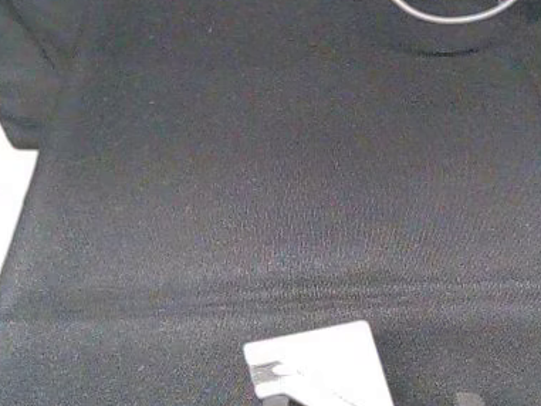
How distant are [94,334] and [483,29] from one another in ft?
0.82

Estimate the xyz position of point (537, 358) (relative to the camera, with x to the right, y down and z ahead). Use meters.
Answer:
(0.099, 0.058, 0.196)

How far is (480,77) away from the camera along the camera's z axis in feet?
0.92

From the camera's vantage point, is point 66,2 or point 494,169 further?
point 66,2

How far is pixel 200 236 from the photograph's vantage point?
239 millimetres

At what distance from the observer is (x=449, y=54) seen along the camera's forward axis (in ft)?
0.96

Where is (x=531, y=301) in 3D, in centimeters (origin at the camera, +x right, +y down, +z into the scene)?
(10.3, 3.9, 20.9)

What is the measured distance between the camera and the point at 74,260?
23.7cm

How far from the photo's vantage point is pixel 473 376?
194 millimetres

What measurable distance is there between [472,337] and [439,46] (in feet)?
0.54

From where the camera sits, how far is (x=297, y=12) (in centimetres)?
31.8

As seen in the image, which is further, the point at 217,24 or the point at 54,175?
the point at 217,24

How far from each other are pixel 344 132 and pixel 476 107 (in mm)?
68

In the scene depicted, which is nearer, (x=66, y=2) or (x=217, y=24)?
(x=217, y=24)

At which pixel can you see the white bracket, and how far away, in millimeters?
(330, 386), 165 millimeters

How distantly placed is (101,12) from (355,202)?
190 millimetres

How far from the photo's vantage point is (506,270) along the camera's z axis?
0.22 m

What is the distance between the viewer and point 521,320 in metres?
0.20
